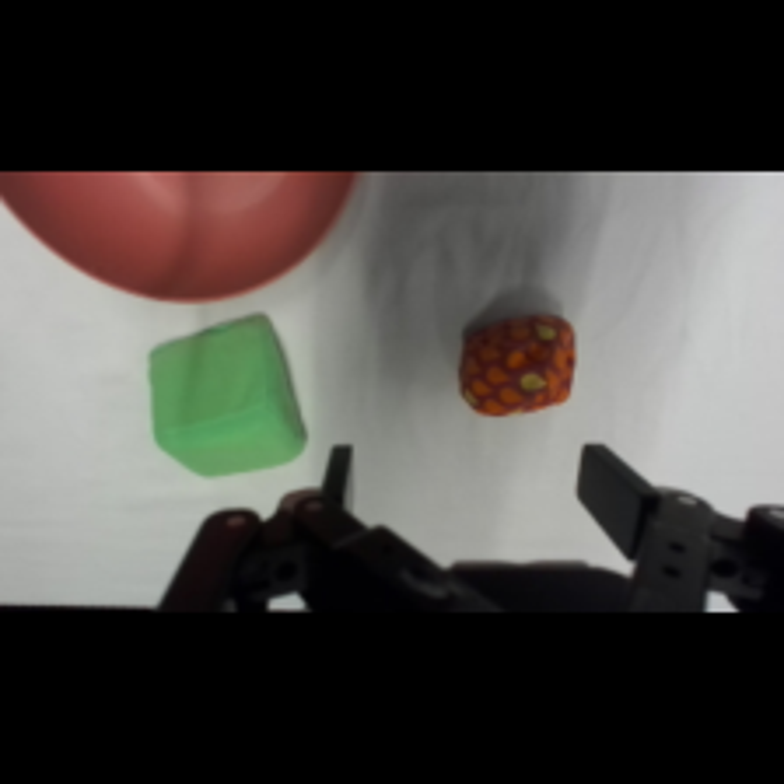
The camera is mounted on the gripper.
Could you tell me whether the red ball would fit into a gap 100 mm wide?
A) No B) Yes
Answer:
B
